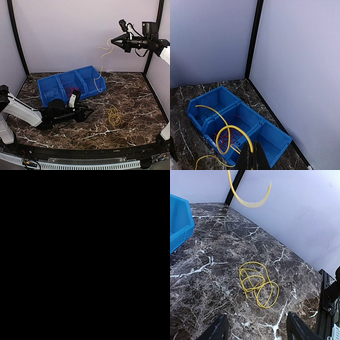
(1) Moving forward 10 cm along where it's aimed, does the hand stay short of the coil at (x=257, y=283)? (Y/N)
Solution: Y.
